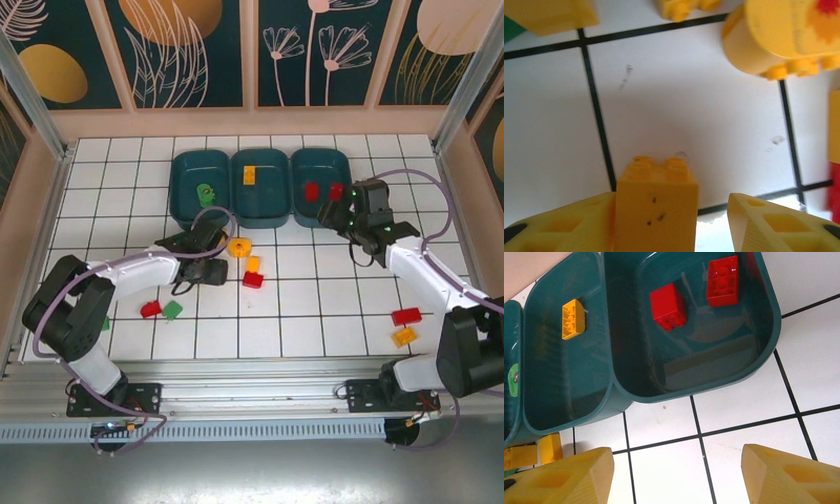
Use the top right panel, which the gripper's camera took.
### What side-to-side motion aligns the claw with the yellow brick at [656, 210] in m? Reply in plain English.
Maybe 0.007 m left.

